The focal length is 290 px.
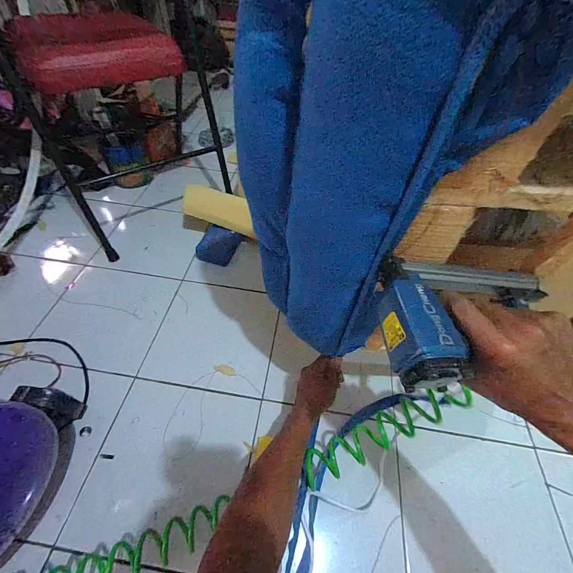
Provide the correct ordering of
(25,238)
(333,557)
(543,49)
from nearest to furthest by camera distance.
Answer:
(543,49) → (333,557) → (25,238)

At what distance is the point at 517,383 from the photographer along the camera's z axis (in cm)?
23.2

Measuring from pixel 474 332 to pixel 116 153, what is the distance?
1.198 m

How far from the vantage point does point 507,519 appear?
0.534 meters

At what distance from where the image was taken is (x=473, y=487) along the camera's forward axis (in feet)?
1.834

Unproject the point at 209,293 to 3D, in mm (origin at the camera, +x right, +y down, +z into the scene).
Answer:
(-218, 21, 802)

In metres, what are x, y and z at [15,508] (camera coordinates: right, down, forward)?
(-0.401, 0.328, 0.407)

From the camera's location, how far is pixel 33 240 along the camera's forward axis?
871 mm

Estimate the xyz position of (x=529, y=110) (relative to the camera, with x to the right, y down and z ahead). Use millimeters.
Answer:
(161, -117, 198)

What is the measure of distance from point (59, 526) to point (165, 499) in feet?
0.564

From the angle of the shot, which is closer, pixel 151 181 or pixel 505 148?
pixel 505 148

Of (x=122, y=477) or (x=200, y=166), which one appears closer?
(x=122, y=477)

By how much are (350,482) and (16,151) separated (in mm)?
1477

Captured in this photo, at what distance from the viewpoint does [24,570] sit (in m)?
0.433

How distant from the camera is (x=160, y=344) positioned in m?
0.703

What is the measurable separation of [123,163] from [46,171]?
231 mm

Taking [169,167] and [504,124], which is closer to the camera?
[504,124]

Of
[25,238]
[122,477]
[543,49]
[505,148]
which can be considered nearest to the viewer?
[543,49]

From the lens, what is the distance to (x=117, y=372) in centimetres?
64.6

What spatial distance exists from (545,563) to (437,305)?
620 mm

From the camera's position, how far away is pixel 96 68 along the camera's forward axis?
1061mm

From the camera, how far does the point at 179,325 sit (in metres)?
0.738

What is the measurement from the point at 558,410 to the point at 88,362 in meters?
0.806
